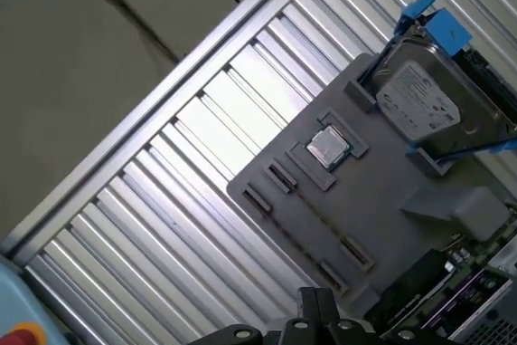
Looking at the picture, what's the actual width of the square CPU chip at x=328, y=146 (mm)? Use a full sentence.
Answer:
The span of the square CPU chip at x=328, y=146 from edge to edge is 35 mm.
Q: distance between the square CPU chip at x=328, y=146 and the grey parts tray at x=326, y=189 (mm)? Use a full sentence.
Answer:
A straight line from the square CPU chip at x=328, y=146 to the grey parts tray at x=326, y=189 would be 45 mm long.
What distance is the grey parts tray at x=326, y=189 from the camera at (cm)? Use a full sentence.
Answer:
The grey parts tray at x=326, y=189 sits 37.0 cm from the camera.
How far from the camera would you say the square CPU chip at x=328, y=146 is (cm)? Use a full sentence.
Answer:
Looking through the camera, the square CPU chip at x=328, y=146 is about 35.8 cm away.
